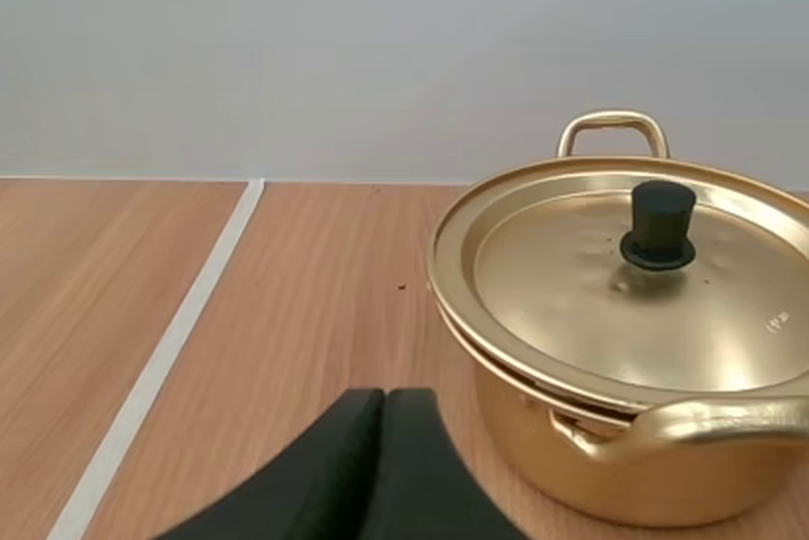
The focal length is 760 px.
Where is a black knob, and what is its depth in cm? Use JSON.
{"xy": [661, 224], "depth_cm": 26.8}
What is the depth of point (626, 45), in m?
0.449
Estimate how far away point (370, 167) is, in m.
0.497
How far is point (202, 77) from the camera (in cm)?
46.6
